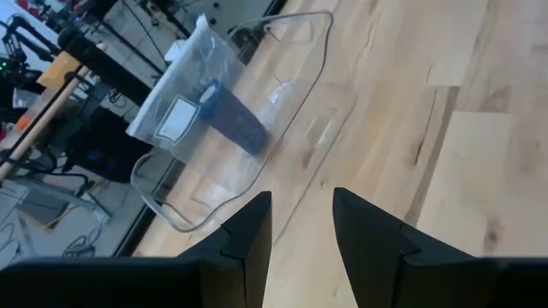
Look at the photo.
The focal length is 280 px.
At what distance from the camera does the spot at x=279, y=84 appear? (Unit: centimetres) Round it. Format: JSON Answer: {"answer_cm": 44}
how much behind the spot at x=309, y=293 is the spot at x=81, y=58
(Unit: centimetres) Round it. Format: JSON Answer: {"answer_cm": 121}
How far from the camera would you say the spot at x=188, y=234 is? (Unit: centimetres) Round it. Format: JSON Answer: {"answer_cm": 38}
How far is the spot at x=279, y=84 located from the spot at x=188, y=234? (Unit: centimetres) Round it. Format: JSON Answer: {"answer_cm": 26}
Calculate the distance from the spot at x=18, y=284 to the spot at x=297, y=108. (Unit: centimetres) Round it. Format: JSON Answer: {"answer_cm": 37}
